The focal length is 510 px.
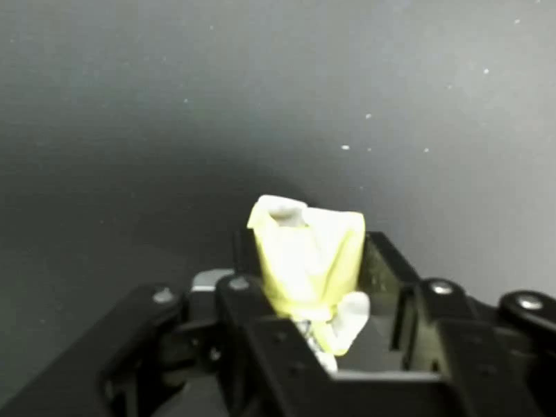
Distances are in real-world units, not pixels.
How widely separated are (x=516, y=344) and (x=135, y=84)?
13.4 cm

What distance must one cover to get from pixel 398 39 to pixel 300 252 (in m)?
0.079

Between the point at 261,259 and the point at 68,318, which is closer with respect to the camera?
the point at 261,259

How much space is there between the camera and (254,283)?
0.129 metres

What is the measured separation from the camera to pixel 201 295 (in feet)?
0.422

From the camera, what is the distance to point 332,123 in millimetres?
181

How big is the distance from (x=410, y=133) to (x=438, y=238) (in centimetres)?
4.1

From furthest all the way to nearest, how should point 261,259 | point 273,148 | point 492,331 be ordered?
point 273,148
point 261,259
point 492,331

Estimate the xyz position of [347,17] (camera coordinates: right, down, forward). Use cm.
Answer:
(2.2, -6.3, 17.2)

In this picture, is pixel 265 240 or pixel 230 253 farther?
pixel 230 253

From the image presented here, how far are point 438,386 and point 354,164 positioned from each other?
0.100 m

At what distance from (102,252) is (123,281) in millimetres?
14

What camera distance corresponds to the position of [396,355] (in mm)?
208

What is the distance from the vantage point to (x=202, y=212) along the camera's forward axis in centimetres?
18.4

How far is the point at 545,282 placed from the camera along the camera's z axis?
0.677 ft

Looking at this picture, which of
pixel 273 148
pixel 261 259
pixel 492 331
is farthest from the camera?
pixel 273 148

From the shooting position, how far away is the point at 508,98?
185 mm

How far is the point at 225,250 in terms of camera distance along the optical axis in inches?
7.44

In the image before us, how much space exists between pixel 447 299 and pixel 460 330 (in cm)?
2.2

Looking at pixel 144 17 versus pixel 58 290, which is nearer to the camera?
pixel 144 17

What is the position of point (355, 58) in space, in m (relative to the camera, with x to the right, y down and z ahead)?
(0.026, -0.051, 0.176)

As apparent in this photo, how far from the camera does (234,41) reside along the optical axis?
6.68 inches

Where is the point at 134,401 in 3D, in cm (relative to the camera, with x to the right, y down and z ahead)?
(-2.9, 3.9, 10.1)
